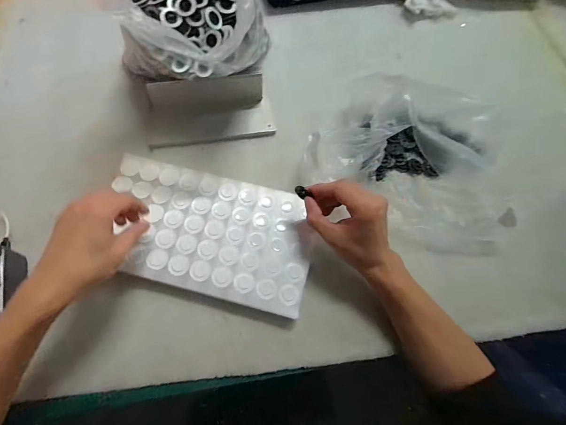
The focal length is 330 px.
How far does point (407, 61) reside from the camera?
0.625 m

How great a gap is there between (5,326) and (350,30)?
2.244ft

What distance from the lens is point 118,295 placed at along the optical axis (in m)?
0.409

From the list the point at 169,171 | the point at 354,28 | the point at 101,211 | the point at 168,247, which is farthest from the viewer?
the point at 354,28

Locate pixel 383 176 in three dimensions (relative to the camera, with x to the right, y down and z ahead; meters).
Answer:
(0.151, -0.054, 0.511)

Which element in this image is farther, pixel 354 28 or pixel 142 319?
pixel 354 28

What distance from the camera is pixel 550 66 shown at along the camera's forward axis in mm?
662

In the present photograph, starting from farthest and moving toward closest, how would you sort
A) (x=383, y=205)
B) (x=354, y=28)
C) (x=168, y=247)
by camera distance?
(x=354, y=28), (x=168, y=247), (x=383, y=205)

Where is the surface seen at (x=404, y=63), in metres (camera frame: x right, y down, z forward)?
(0.223, -0.274, 0.624)

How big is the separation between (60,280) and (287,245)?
25.4 cm

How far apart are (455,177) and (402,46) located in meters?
0.289

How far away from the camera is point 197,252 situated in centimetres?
42.4

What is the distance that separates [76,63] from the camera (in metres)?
0.551

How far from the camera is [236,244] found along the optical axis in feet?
1.422

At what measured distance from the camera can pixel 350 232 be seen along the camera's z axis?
0.383 metres

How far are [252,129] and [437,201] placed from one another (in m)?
0.299

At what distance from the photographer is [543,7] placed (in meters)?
0.680

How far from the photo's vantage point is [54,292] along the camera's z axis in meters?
0.285

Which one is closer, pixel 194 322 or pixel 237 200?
pixel 194 322

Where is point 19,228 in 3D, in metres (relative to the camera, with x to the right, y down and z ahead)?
(-0.347, 0.021, 0.422)

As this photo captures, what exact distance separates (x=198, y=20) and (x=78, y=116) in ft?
0.821

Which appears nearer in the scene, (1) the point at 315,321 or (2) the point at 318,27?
(1) the point at 315,321

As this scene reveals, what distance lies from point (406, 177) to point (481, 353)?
25.2cm
